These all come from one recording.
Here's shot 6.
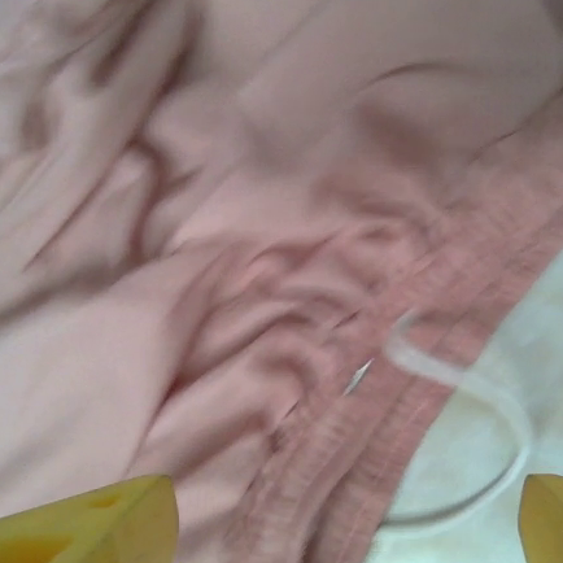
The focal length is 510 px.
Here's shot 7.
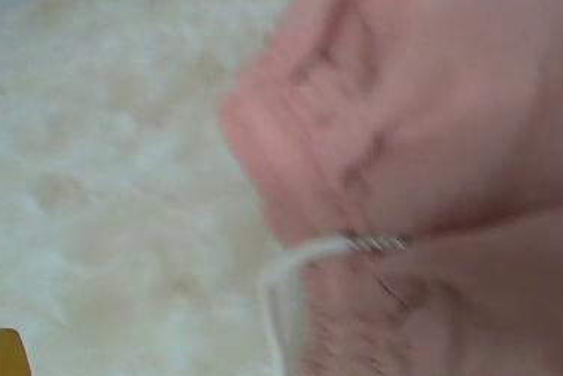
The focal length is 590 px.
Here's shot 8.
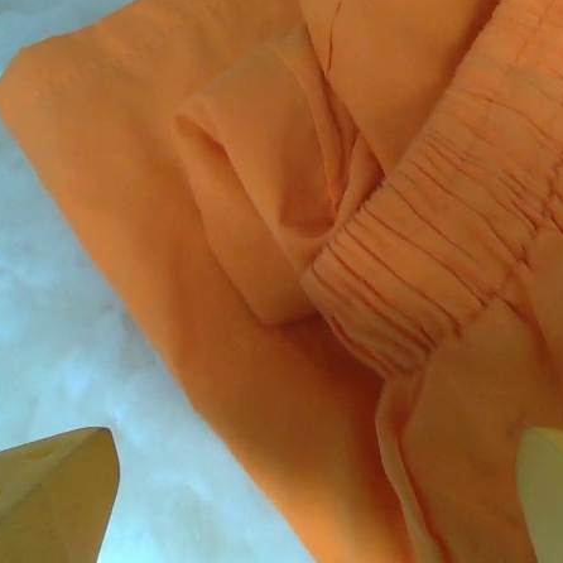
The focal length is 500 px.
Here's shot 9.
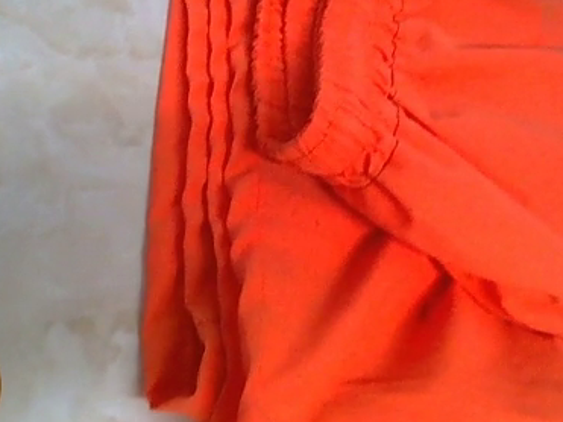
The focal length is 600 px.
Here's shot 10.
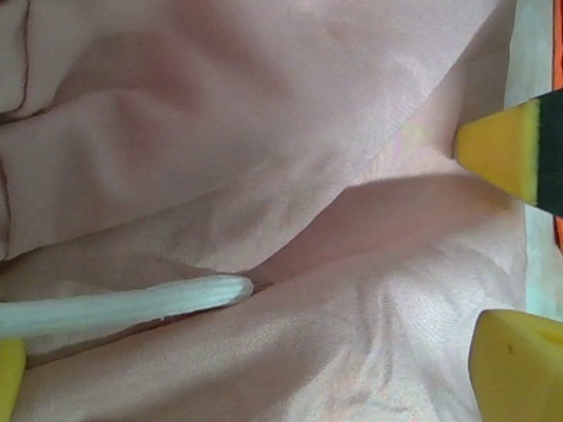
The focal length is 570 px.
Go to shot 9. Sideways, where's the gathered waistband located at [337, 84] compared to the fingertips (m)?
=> Right by 0.02 meters.
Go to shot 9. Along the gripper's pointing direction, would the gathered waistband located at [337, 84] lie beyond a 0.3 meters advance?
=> No.
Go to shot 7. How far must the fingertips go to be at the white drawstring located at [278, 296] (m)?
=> About 0.20 meters.
